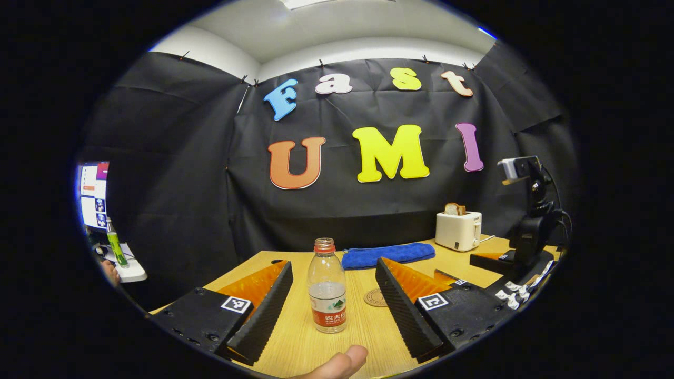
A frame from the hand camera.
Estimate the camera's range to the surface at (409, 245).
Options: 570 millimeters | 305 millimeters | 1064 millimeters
570 millimeters

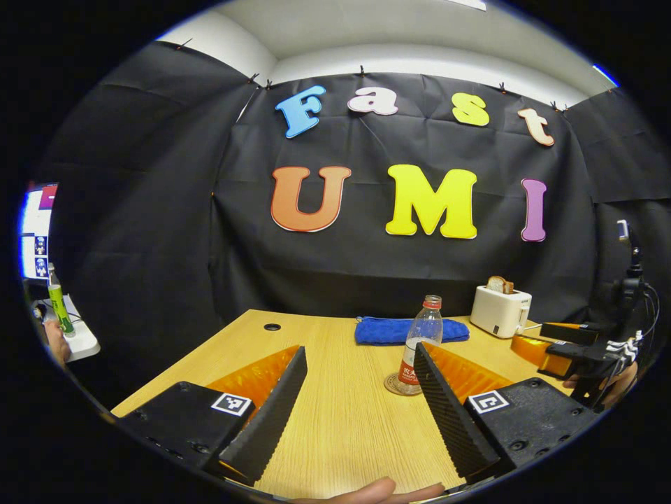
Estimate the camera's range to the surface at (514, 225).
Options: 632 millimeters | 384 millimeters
632 millimeters

